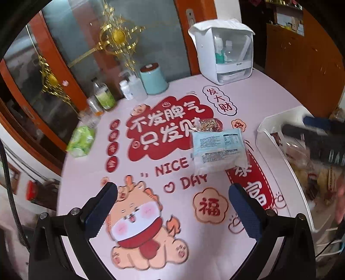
What distance separates the spot at (181, 42) from the camera in cm? Digits only.
51.9
Can you tell how far the round pink bench at (269, 92) is from the camera in cm? Digits only.
45.1
I'm wondering how far the pale blue packet at (218, 151) is from the teal canister at (152, 79). [cm] Digits only.
42.3
Estimate the camera's range to the pale blue packet at (218, 151). [cm] Digits only.
32.7
What's the camera depth reading for the teal canister at (152, 79) in cm? Digits only.
53.4
What is the depth value of the brown-and-red snack pack at (208, 125) in cm? Digits only.
38.1
